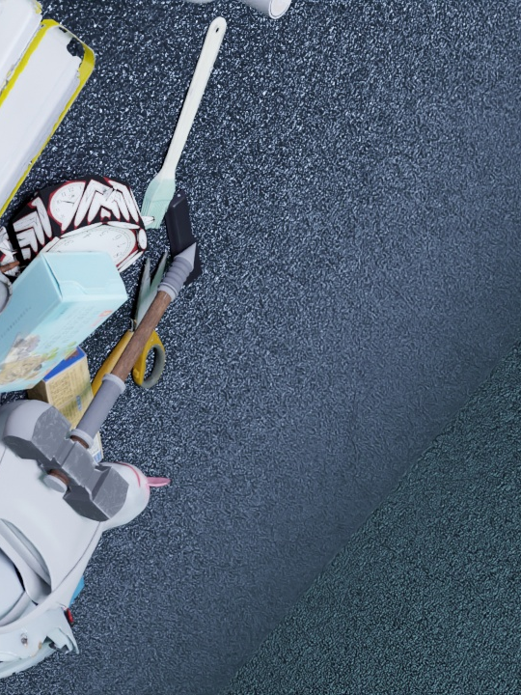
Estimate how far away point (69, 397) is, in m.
0.942
